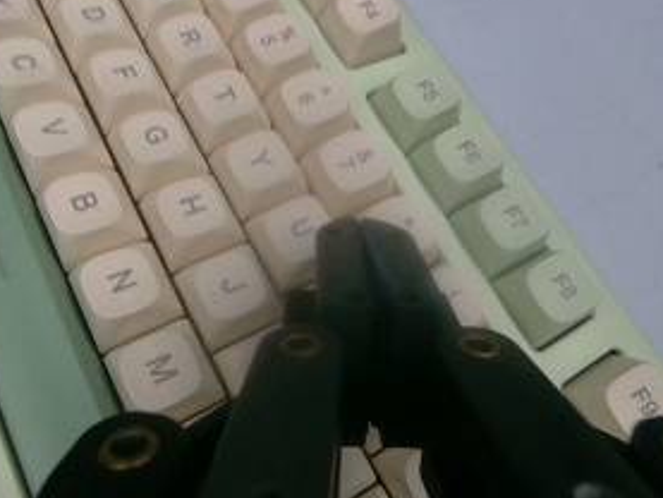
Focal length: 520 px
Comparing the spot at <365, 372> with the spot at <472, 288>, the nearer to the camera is the spot at <365, 372>.
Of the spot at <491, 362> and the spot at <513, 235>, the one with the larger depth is the spot at <513, 235>.
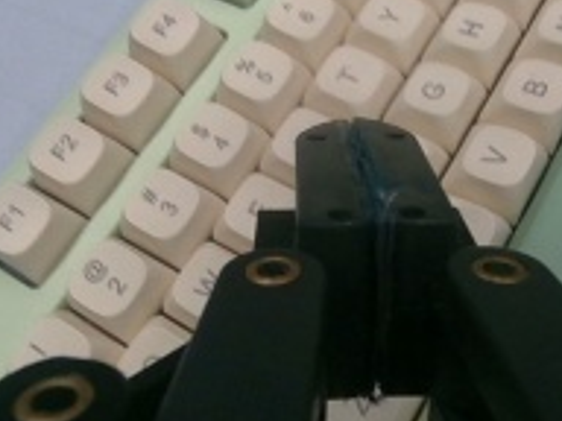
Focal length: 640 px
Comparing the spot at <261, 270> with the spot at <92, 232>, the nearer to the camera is the spot at <261, 270>.
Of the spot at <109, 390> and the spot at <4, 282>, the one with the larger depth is the spot at <4, 282>.
